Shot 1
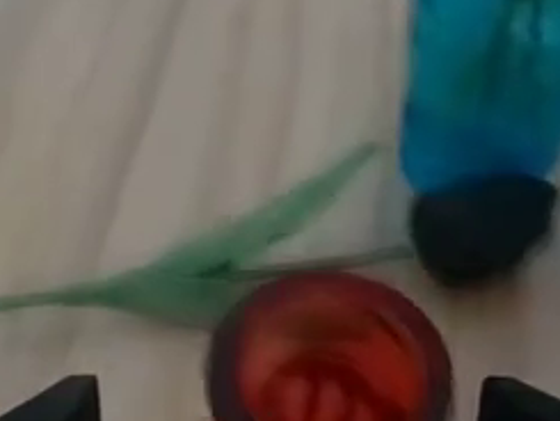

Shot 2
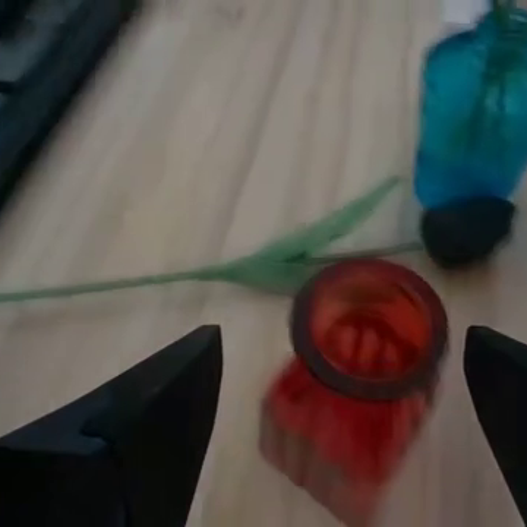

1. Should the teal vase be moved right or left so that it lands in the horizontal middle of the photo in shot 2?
left
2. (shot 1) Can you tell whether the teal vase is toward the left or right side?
right
